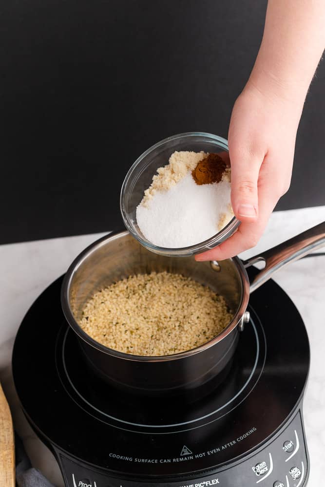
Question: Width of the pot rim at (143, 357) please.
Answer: 0.163 m

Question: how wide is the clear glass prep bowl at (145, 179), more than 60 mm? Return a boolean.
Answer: True

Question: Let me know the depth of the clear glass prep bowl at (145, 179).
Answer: 0.657 m

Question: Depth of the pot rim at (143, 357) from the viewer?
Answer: 0.598 m

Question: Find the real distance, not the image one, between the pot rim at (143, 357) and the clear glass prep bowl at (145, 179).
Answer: 0.166 m

